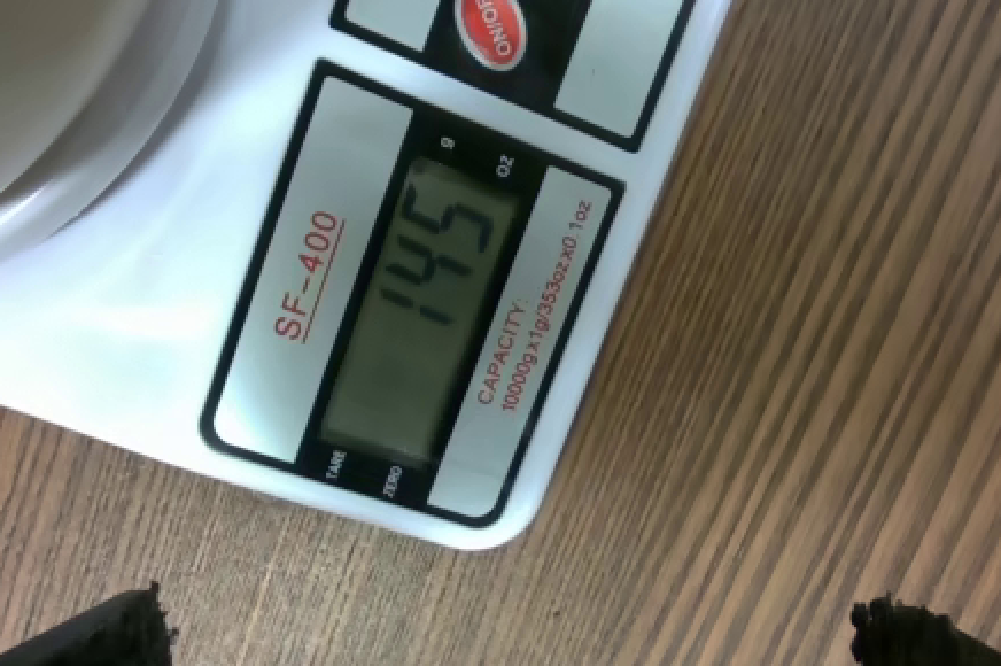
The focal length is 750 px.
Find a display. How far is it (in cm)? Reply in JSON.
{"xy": [416, 334], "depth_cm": 13.1}
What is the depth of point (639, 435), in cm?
15.4
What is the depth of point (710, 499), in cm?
15.7
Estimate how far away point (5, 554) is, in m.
0.152
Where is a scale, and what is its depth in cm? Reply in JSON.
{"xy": [308, 318], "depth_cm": 12.7}
